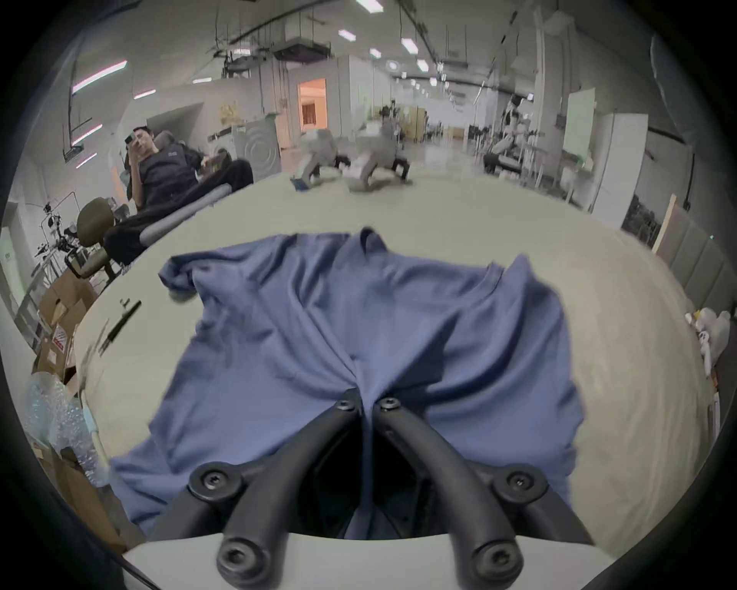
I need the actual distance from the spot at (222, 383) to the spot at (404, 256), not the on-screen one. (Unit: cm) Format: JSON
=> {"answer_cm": 23.7}
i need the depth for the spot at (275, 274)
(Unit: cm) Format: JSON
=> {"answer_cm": 23.5}
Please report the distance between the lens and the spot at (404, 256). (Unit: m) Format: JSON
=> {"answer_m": 0.258}
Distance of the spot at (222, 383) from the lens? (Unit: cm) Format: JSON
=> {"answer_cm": 15.4}
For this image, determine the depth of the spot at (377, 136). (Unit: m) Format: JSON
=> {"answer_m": 0.450}
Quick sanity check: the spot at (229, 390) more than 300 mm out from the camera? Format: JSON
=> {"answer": false}
